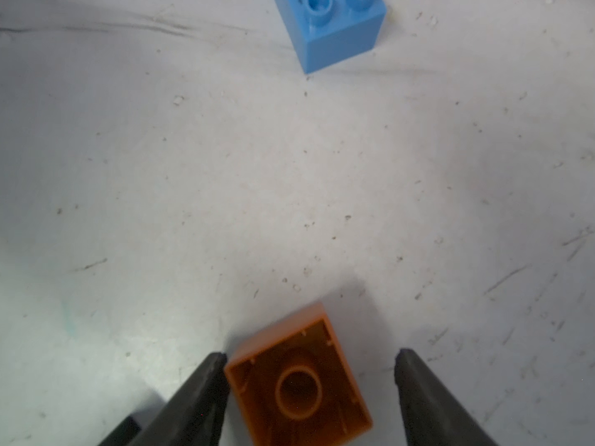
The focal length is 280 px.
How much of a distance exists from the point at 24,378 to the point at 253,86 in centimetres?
12.8

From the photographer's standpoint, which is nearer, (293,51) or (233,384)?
(233,384)

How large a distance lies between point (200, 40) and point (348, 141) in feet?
0.238

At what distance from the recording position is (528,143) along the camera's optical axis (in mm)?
110

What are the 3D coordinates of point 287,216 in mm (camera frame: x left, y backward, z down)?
(4, -108, -3)

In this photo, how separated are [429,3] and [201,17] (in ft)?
0.322

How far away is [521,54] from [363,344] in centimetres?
13.0

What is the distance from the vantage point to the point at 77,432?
0.335 feet

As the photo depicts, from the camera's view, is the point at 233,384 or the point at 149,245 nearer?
the point at 233,384

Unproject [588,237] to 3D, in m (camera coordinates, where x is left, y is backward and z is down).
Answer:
(-0.115, -0.107, 0.005)

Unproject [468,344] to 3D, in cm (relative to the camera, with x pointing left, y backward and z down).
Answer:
(-6.3, -10.4, 4.2)

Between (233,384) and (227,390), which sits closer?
(233,384)

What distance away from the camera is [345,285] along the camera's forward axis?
10.6cm

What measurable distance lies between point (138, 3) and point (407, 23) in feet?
0.372

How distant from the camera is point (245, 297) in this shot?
0.105m

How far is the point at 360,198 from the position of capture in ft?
0.355

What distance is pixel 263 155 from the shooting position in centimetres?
11.0

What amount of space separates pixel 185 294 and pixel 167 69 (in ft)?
0.274

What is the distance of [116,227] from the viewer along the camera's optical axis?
10.8cm

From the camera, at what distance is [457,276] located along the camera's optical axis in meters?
0.106

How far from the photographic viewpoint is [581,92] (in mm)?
111
